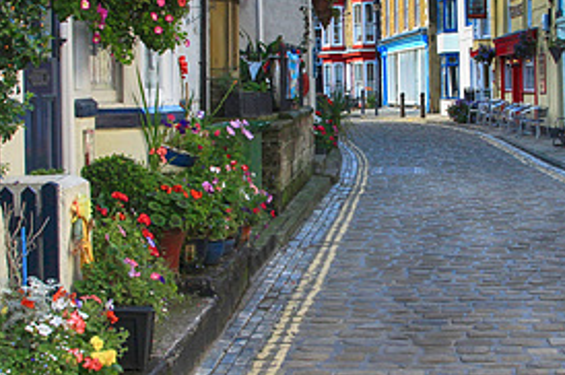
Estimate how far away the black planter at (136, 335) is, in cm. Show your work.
Opposite edges: (134, 306), (134, 372)
True span ~ 36.8 cm
Apparent span = 372 - 306 = 66 px
Focal length ~ 1050 px
Distance from the camera = focal length * true span / apparent span = 1050 * 36.8 / 66 = 585.5 cm
